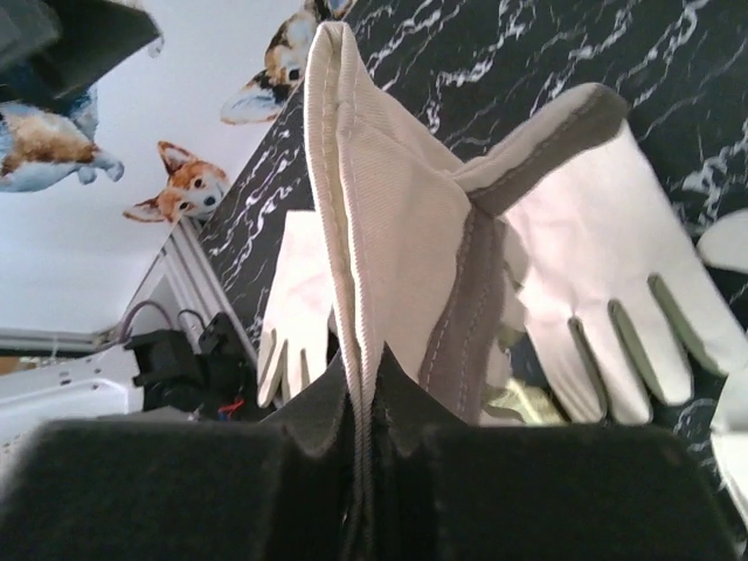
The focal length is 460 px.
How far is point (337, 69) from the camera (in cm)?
11.1
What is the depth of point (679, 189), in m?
0.361
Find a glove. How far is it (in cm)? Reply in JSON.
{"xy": [620, 292], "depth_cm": 36.6}
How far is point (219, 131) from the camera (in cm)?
71.2
